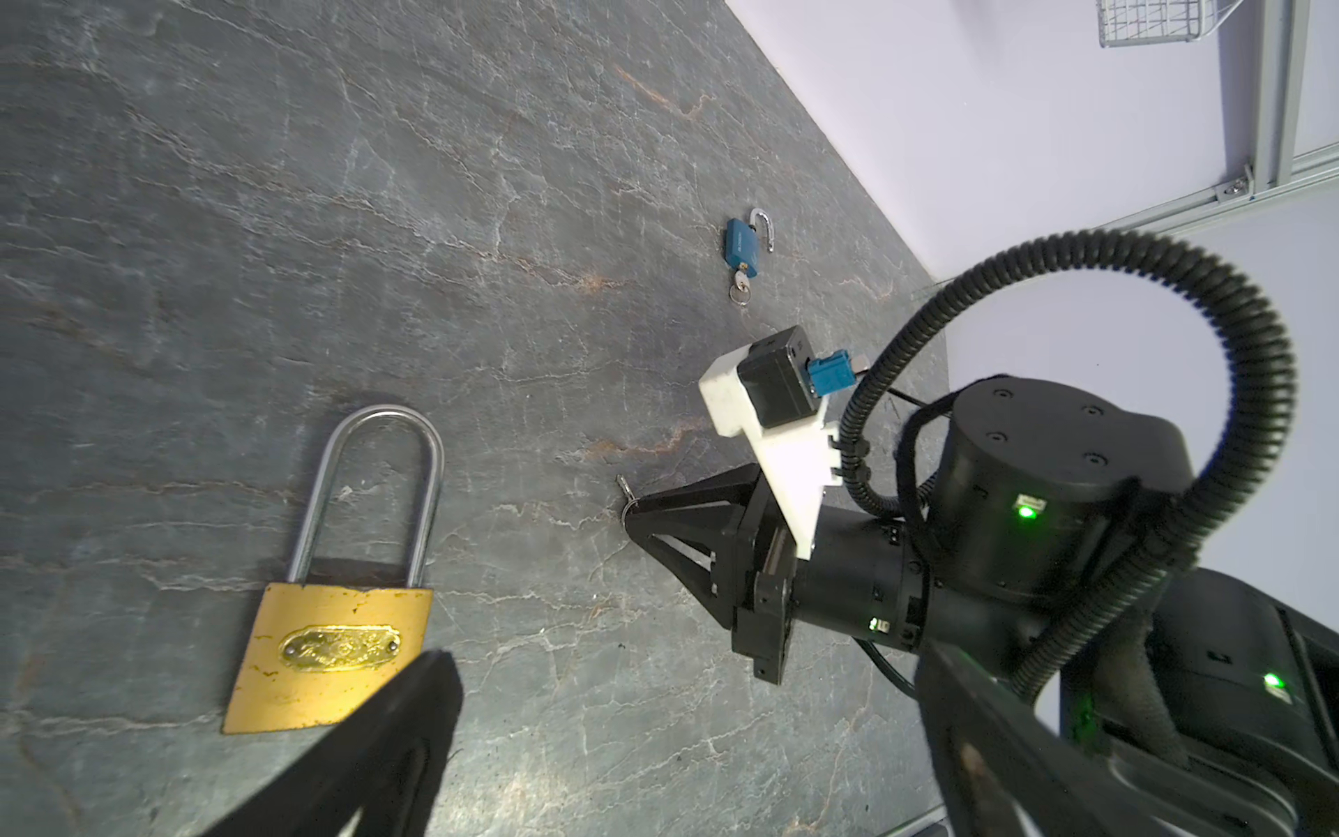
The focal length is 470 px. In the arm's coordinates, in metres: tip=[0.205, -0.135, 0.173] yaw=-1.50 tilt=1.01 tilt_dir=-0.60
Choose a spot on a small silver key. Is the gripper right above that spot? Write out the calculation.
Small silver key: at (628, 493)
Where the gripper would land: (421, 614)
Error right in the image ~ 0.116 m
Error up in the image ~ 0.056 m
Image right, in the arm's axes = (cos(yaw), sin(yaw)) = (cos(-1.50), sin(-1.50)) = (0.071, -0.997)
Image up, in the arm's axes = (-sin(yaw), cos(yaw)) = (0.997, 0.071)
Move = error right * image right + error up * image up = 0.116 * (0.071, -0.997) + 0.056 * (0.997, 0.071) = (0.064, -0.112) m
New position = tip + move = (0.205, -0.135) + (0.064, -0.112) = (0.269, -0.247) m
Length of the move = sqrt(0.064**2 + (-0.112)**2) = 0.129 m
Lined up (within 0.02 m)? 0.129 >= 0.02, so no
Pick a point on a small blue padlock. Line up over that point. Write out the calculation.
Small blue padlock: at (743, 243)
Where the gripper would land: (421, 614)
Error right in the image ~ 0.219 m
Error up in the image ~ 0.260 m
Image right, in the arm's axes = (cos(yaw), sin(yaw)) = (cos(-1.50), sin(-1.50)) = (0.071, -0.997)
Image up, in the arm's axes = (-sin(yaw), cos(yaw)) = (0.997, 0.071)
Move = error right * image right + error up * image up = 0.219 * (0.071, -0.997) + 0.260 * (0.997, 0.071) = (0.275, -0.200) m
New position = tip + move = (0.205, -0.135) + (0.275, -0.200) = (0.480, -0.335) m
Length of the move = sqrt(0.275**2 + (-0.200)**2) = 0.340 m
Lined up to begin with (within 0.02 m)? 0.340 >= 0.02, so no
